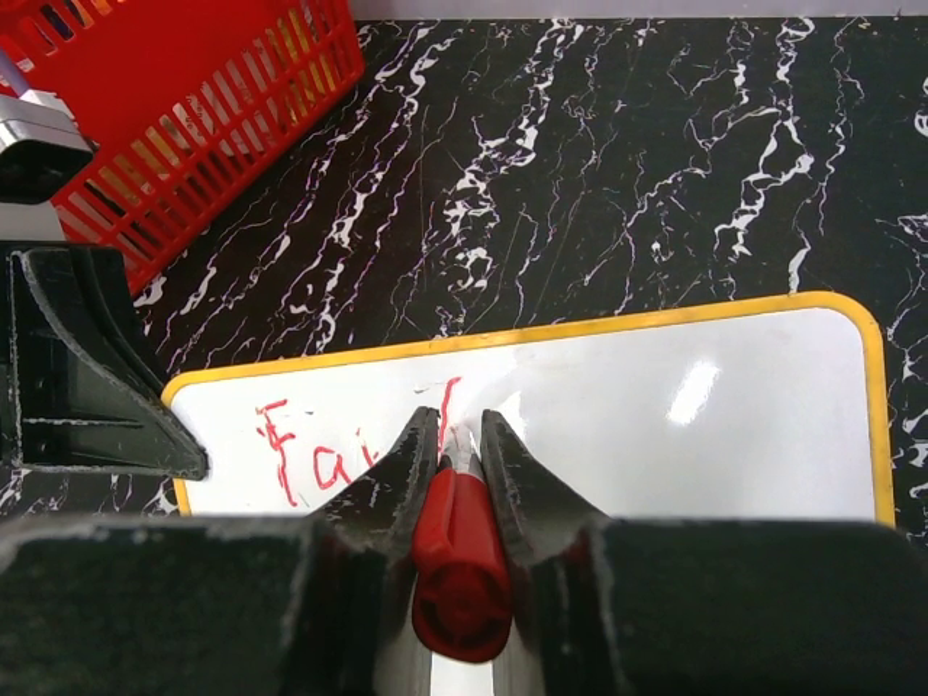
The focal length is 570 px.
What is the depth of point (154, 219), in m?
0.50
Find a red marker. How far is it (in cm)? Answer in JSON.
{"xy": [461, 601], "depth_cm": 7.3}
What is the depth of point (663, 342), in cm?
21.2
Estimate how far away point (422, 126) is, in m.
0.55
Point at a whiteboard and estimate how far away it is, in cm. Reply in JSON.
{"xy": [732, 409], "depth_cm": 21.0}
